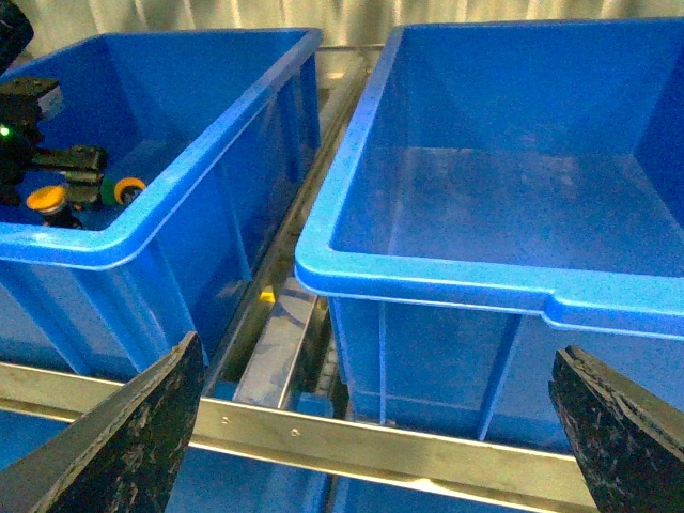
### Could you estimate how far the surface at [235, 270] is from the camera?
(1) 0.188 m (2) 0.403 m (3) 0.087 m (4) 0.864 m
(2)

### I want to know how far the surface at [49, 215] is from the camera.
(1) 0.403 m (2) 0.273 m
(1)

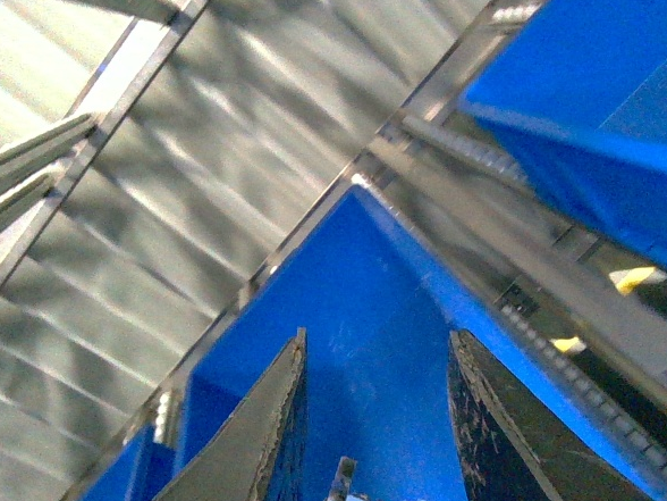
### Could you estimate how far the surface at [241, 478] is from the camera?
(1) 0.061 m (2) 0.027 m (3) 0.040 m
(1)

### I want to know how far the surface at [574, 437] is from the camera.
(1) 0.031 m (2) 0.066 m
(2)

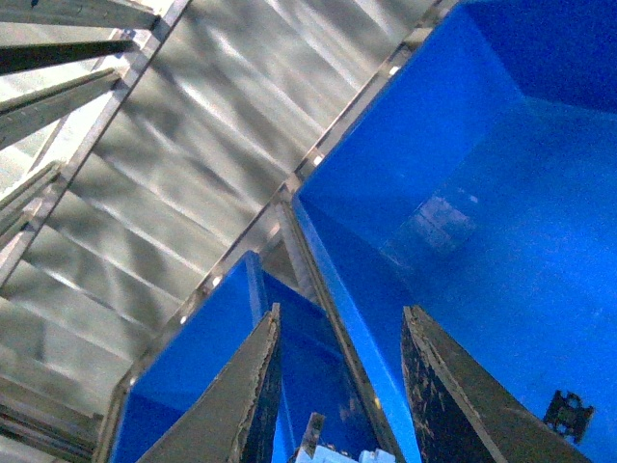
### Could you estimate how far the surface at [548, 328] is from the camera?
(1) 0.355 m (2) 0.163 m
(1)

### I want to know how far the surface at [446, 100] is from the camera.
(1) 0.308 m (2) 0.520 m (3) 0.878 m (4) 1.483 m
(2)

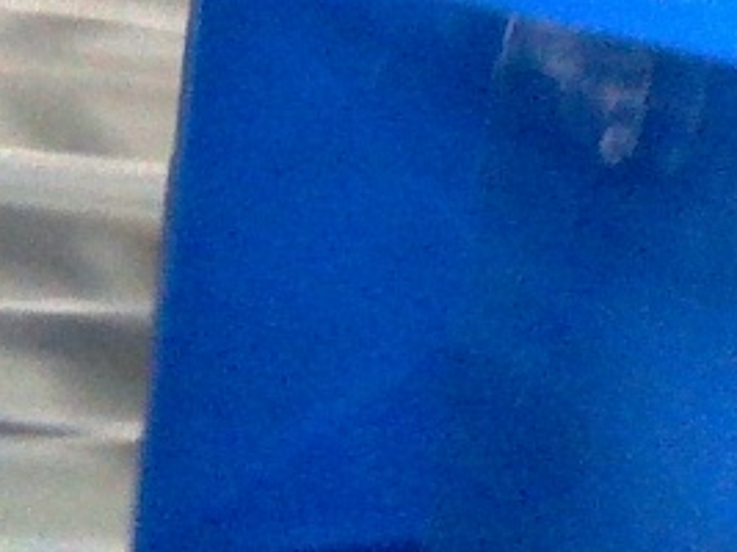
### Could you estimate how far the surface at [622, 376] is from the camera?
(1) 0.474 m (2) 0.735 m
(1)

### I want to know how far the surface at [536, 103] is from the camera.
(1) 0.276 m (2) 0.517 m
(2)

